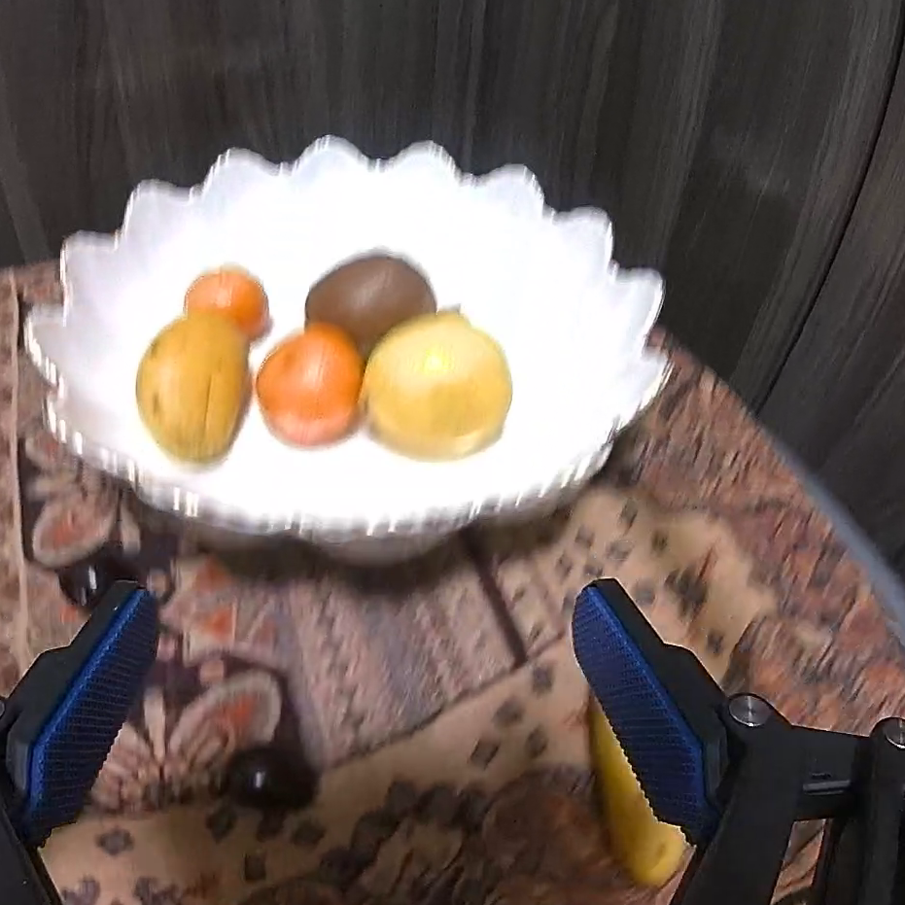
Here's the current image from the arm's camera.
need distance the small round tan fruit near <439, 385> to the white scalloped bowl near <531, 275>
0.125 meters
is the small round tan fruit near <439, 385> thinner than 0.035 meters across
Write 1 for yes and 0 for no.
0
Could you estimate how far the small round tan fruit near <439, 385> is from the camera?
0.228 meters
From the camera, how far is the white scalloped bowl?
0.314 meters
